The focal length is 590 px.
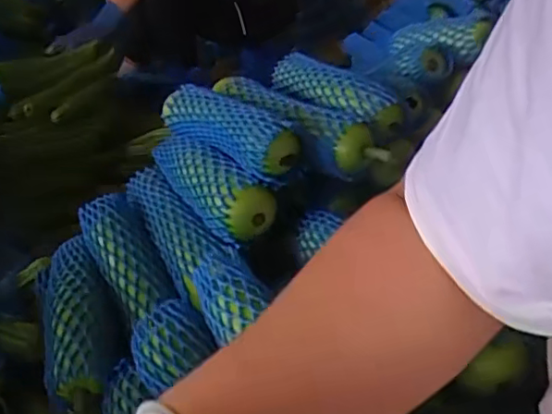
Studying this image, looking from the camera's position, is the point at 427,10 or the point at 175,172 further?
the point at 427,10

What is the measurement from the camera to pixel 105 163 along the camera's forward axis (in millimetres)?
1266

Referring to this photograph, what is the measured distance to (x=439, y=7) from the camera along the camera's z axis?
1.212 meters

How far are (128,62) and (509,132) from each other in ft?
6.291

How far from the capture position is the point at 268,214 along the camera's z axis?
24.35 inches

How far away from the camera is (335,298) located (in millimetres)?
274

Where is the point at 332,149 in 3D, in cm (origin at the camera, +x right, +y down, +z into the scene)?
(5.9, -6.1, 61.9)

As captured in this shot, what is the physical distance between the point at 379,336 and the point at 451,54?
589 millimetres

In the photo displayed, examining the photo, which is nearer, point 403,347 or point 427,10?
point 403,347

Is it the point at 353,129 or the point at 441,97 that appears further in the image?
the point at 441,97

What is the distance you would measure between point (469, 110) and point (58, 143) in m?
1.175

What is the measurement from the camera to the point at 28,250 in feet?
3.418

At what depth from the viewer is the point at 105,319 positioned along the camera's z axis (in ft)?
1.963

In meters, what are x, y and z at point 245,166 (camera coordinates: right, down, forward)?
(-0.032, -0.042, 0.608)

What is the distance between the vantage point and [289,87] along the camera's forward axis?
76.8cm

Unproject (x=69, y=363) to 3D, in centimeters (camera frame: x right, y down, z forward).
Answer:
(-19.5, 14.8, 55.5)

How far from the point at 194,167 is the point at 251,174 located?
85 millimetres

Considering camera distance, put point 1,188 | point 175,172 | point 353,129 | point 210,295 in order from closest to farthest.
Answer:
point 210,295 < point 353,129 < point 175,172 < point 1,188

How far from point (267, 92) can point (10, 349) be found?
414 millimetres

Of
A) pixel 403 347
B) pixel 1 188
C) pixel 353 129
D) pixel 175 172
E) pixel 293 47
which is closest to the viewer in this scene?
pixel 403 347

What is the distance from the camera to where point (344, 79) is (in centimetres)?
69.3

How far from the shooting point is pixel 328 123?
619 mm

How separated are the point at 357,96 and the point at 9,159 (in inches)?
33.81
